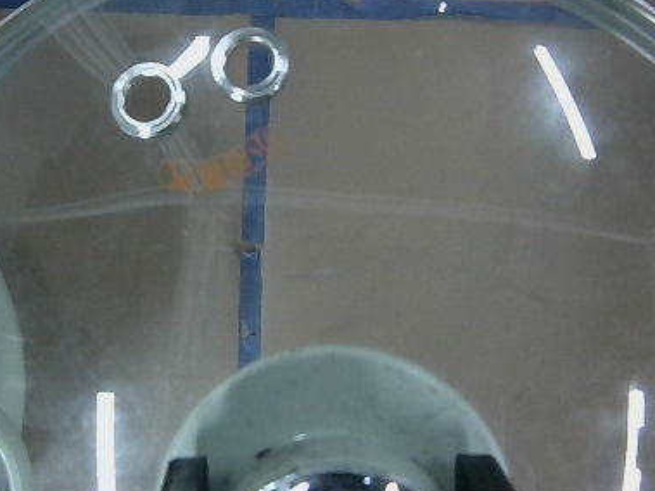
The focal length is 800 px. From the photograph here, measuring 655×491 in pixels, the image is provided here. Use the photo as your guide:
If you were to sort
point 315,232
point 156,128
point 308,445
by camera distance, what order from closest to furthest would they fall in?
1. point 308,445
2. point 156,128
3. point 315,232

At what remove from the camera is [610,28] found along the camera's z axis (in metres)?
0.18

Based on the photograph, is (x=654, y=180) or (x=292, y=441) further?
(x=654, y=180)

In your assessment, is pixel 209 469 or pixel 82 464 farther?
pixel 82 464

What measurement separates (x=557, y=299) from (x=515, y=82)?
0.10 metres

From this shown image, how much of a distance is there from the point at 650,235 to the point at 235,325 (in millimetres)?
188

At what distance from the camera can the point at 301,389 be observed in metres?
0.15

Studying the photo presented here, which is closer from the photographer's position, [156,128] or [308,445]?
[308,445]

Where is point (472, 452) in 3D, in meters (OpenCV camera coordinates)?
(0.027, 0.038, 0.152)

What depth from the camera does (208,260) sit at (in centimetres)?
35.9

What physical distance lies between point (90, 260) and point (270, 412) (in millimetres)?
213

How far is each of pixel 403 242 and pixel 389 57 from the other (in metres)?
0.08

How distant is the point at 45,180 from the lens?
323 mm

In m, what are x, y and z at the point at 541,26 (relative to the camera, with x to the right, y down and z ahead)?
(0.090, -0.092, 0.342)

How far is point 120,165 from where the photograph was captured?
33.2 cm

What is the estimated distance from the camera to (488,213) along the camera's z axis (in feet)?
1.18

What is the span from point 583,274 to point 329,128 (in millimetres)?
131

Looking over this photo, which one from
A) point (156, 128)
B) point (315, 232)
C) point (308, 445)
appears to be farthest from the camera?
point (315, 232)

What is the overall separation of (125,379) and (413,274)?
13.6 centimetres

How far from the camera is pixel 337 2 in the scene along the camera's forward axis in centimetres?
33.7

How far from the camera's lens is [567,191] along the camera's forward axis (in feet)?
1.18

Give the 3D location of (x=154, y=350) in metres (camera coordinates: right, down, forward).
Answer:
(-0.077, 0.047, 0.357)

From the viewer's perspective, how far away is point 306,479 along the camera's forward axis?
5.20 inches
